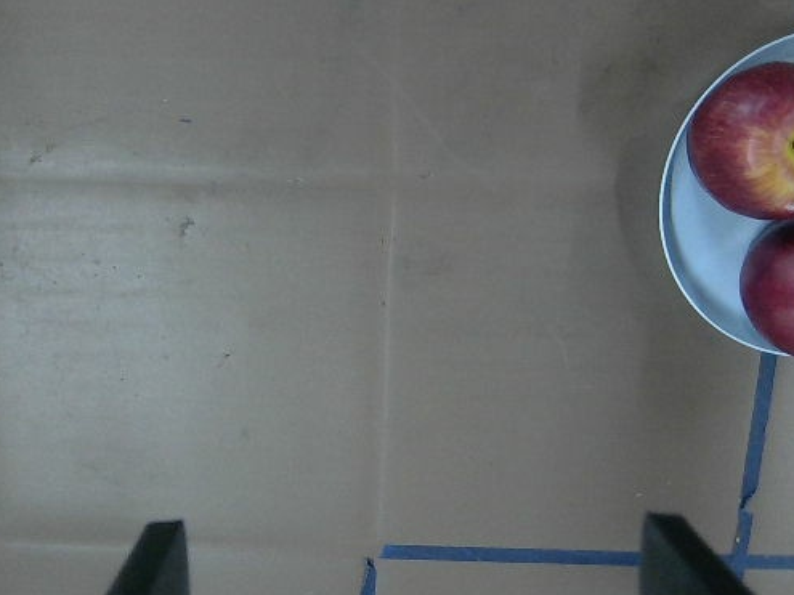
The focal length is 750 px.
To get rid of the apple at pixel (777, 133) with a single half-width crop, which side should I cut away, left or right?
right
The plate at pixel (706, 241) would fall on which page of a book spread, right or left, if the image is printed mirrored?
left
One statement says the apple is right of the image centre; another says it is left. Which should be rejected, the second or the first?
the second
